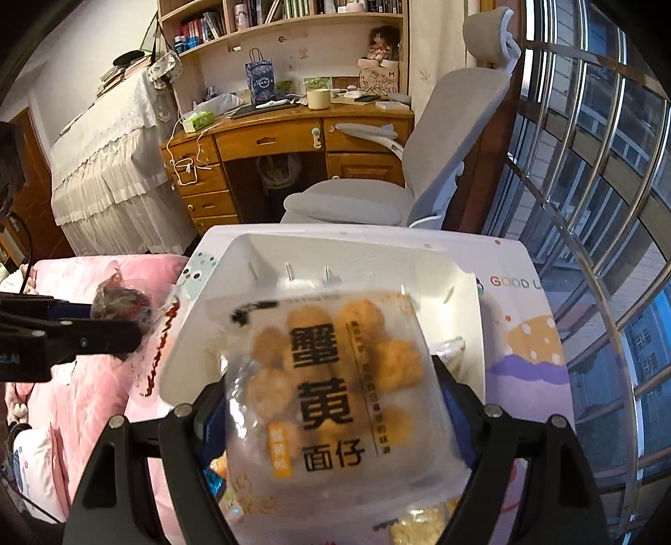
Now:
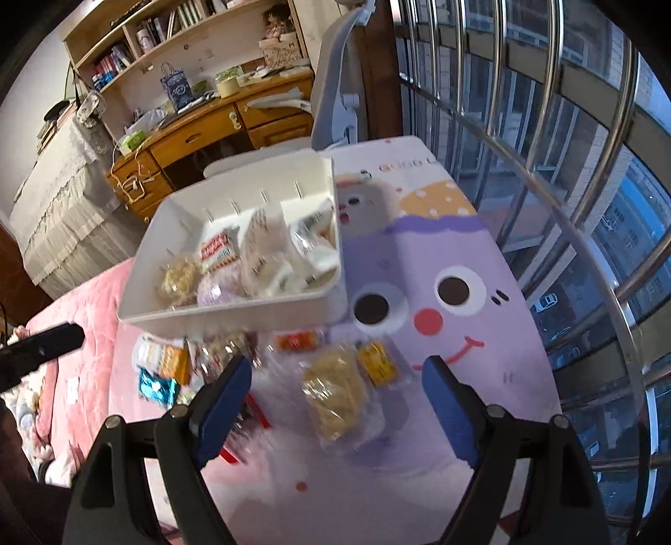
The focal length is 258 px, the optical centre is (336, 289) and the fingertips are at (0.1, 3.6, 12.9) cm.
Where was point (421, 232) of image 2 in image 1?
[520, 378]
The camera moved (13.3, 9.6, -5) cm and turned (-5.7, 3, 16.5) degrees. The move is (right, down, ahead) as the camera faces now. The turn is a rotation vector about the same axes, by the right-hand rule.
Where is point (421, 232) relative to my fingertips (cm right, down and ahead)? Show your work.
Same point in image 1: (520, 378)
Lens distortion: too large to triangulate
Depth: about 33.1 cm
Right of the camera: about 11.6 cm
Down from the camera: about -7.7 cm
Offset = (right, down, depth) - fingertips = (11.6, -7.7, 33.1) - (0.1, 3.6, 12.9) = (11.5, -11.3, 20.2) cm
Would the fingertips close on that exact spot? no
